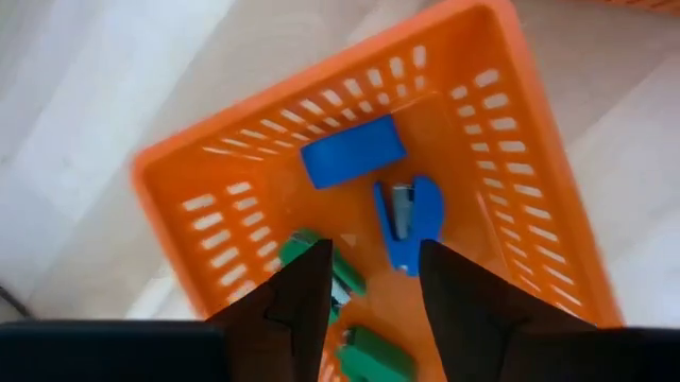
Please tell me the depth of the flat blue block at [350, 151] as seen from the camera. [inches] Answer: 4.9
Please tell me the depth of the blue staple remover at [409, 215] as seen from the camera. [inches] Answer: 5.2
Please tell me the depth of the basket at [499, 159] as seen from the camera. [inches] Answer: 4.4
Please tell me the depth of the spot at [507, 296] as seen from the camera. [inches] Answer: 2.7
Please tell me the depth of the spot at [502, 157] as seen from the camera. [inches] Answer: 4.3
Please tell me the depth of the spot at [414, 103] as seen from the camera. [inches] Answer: 5.5
